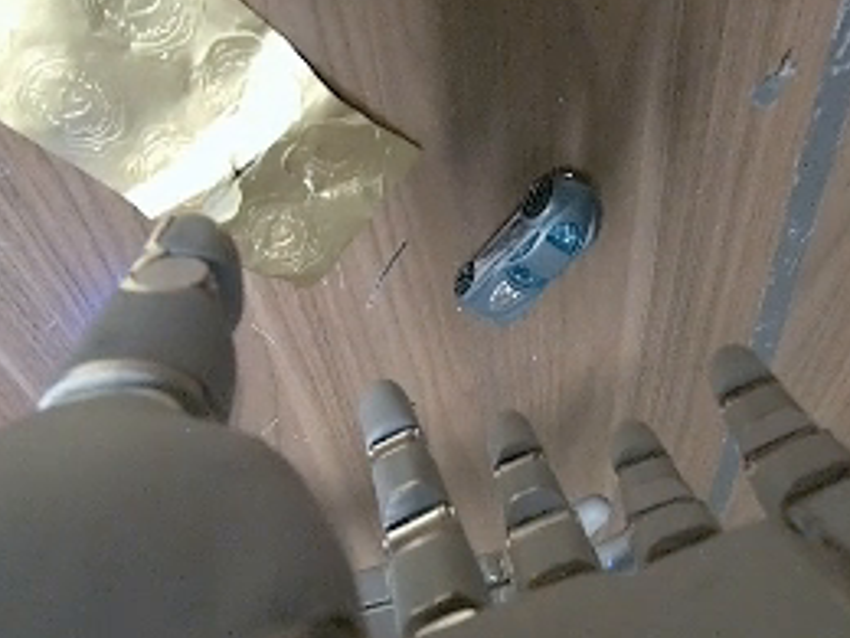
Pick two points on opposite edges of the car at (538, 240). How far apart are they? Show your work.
Real span ≈ 7.3 cm
Edge pixels: (474, 315), (590, 182)
Span in the image = √((590 − 474)² + (315 − 182)²) = 176 px
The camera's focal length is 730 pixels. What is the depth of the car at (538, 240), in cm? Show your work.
Depth = focal length × real span / span in the image = 730 × 7.3 / 176 = 30.3 cm
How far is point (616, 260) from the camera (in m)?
0.34
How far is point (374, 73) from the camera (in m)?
0.25
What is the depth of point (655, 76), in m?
0.28
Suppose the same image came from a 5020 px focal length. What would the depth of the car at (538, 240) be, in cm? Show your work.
Depth = focal length × real span / span in the image = 5020 × 7.3 / 176 = 208.2 cm
